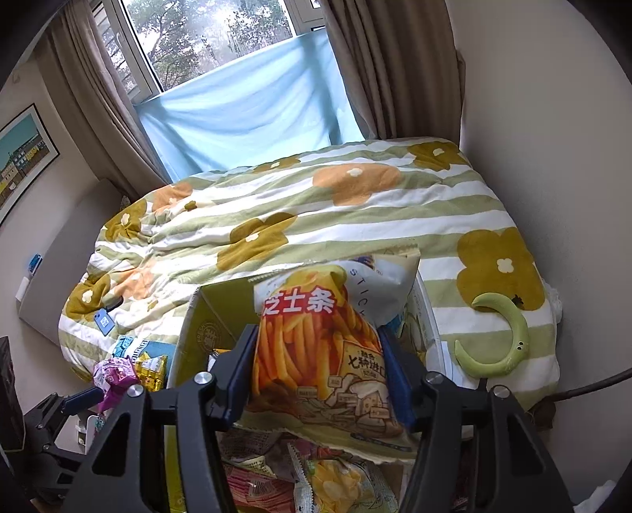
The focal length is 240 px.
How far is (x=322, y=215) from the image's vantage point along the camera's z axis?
0.718 meters

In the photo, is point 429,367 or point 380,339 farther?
point 429,367

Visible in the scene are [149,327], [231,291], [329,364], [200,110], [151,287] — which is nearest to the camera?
[329,364]

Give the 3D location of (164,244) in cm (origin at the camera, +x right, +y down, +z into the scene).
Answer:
(-65.8, -10.8, 89.3)

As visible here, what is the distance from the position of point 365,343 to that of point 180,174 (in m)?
1.677

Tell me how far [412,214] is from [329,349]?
0.641 meters

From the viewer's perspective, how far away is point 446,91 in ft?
2.429

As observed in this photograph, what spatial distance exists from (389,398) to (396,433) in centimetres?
1.5

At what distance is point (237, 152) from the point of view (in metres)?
1.229

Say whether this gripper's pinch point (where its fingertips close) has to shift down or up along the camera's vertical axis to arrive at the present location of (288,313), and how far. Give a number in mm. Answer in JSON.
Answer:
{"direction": "up", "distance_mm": 19}

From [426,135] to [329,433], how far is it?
50.73 inches

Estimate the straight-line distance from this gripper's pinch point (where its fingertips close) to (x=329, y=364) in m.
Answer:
0.048

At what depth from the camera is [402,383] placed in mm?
73

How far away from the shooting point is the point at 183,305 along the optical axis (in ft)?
2.258

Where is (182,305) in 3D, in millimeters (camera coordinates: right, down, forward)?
(-435, 116, 692)

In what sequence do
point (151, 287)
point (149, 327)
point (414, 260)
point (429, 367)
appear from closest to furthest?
point (414, 260)
point (429, 367)
point (149, 327)
point (151, 287)

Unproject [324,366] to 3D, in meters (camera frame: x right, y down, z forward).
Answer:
(0.003, 0.034, 0.081)

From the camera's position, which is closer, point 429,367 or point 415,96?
point 429,367

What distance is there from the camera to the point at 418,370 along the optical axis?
79mm

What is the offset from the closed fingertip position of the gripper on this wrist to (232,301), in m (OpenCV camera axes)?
(-0.099, 0.001, 0.141)

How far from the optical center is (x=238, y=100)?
39.16 inches

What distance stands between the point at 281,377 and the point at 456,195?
74.8cm

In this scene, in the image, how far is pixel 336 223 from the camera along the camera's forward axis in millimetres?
691

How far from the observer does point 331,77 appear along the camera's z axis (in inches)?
36.09

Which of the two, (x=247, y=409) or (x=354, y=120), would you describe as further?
(x=354, y=120)

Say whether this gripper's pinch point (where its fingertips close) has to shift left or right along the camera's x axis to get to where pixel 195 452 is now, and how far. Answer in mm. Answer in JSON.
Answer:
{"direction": "left", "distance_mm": 32}

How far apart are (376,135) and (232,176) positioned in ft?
2.341
